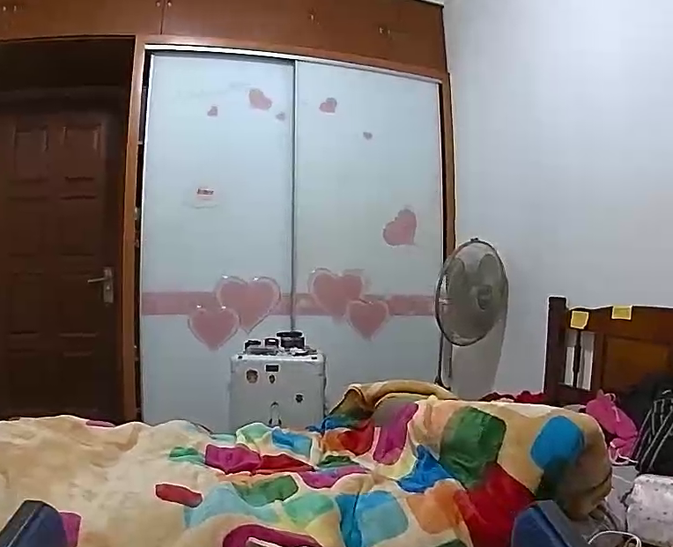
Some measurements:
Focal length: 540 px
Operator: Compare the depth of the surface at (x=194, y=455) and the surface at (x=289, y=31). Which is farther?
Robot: the surface at (x=289, y=31)
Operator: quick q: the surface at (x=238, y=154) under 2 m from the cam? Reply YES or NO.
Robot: NO
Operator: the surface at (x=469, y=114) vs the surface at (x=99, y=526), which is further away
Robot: the surface at (x=469, y=114)
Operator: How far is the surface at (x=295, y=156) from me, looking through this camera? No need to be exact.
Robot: 2.5 m
